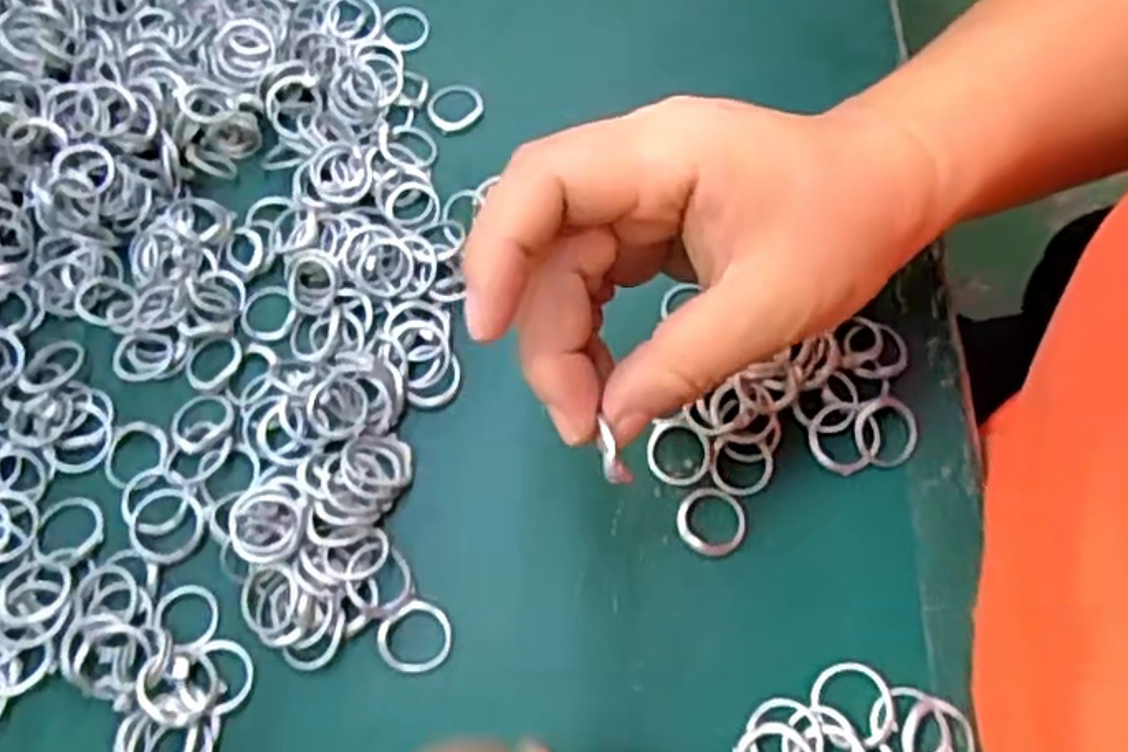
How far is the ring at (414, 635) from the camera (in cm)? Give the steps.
Opposite edges: (413, 596), (413, 675)
Actual span: about 2.4 cm
Span in the image = 675 - 596 = 79 px
Focal length: about 980 px
Depth = focal length * actual span / span in the image = 980 * 2.4 / 79 = 29.8 cm
